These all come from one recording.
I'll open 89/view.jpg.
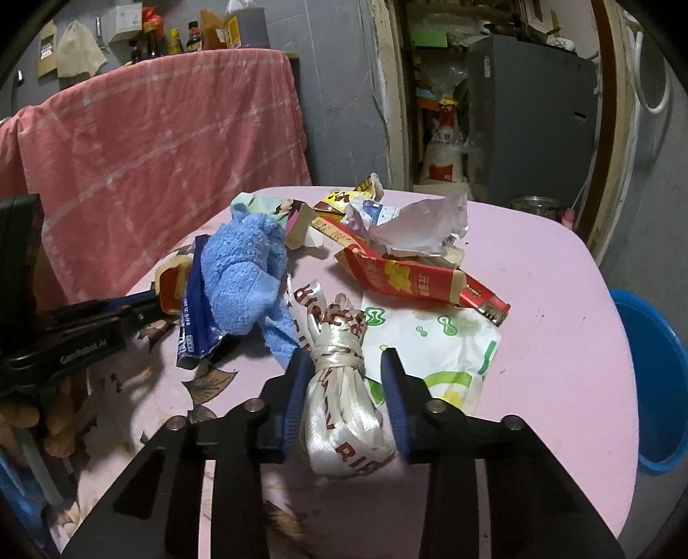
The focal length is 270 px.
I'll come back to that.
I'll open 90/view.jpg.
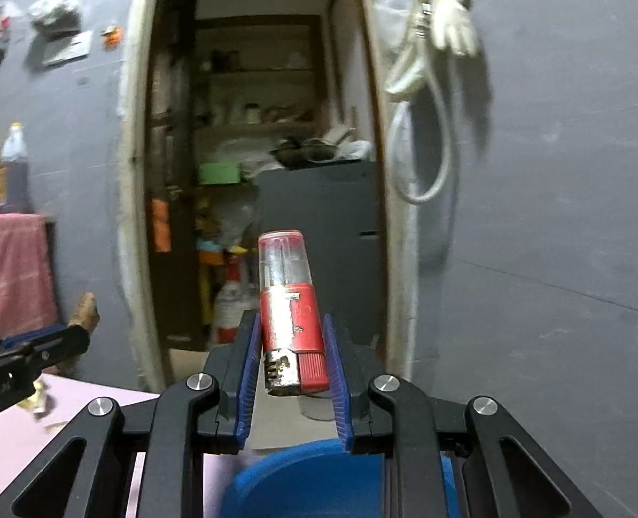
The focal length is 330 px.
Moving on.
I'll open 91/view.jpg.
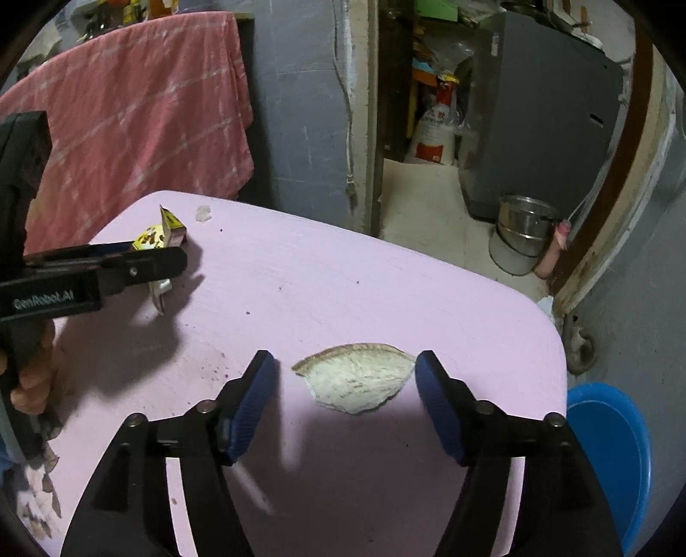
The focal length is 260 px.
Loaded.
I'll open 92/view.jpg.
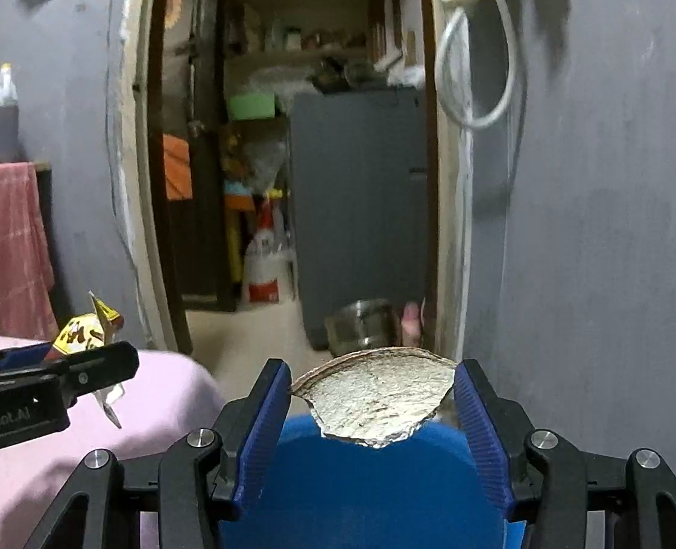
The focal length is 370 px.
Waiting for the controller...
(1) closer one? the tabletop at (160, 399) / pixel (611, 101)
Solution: The tabletop at (160, 399)
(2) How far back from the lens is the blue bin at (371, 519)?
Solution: 37.3 centimetres
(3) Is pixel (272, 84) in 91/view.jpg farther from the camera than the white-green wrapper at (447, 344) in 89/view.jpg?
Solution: Yes
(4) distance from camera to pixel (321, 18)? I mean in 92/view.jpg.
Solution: 172.3 centimetres
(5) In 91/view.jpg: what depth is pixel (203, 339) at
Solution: 13.1 centimetres
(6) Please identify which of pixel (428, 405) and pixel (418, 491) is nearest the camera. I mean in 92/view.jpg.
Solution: Pixel (428, 405)
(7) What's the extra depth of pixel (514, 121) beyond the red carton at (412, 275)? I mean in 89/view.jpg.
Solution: 55.7 centimetres
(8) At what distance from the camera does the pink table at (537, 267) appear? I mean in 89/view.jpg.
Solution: 17.3 centimetres
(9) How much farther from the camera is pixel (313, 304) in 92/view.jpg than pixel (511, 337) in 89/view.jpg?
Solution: 108.5 centimetres
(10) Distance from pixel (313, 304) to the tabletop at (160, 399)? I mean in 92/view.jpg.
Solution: 94.4 centimetres
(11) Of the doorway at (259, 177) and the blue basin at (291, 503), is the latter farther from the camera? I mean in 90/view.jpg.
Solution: No
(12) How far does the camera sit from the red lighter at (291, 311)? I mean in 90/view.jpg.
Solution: 12.5 centimetres
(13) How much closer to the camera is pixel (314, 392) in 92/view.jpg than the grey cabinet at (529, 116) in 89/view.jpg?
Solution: 52.3 centimetres
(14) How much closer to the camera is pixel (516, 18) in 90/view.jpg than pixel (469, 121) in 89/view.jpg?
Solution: 69.2 centimetres
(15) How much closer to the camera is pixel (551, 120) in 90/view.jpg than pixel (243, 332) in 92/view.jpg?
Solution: 104.0 centimetres
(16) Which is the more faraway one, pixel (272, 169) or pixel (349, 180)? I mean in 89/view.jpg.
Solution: Pixel (349, 180)
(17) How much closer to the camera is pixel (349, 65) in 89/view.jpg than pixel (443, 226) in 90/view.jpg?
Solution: 36.7 centimetres
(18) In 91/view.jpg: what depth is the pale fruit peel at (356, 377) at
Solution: 11.8 centimetres
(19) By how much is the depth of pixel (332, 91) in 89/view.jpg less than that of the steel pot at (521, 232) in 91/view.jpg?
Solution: 11.7 centimetres
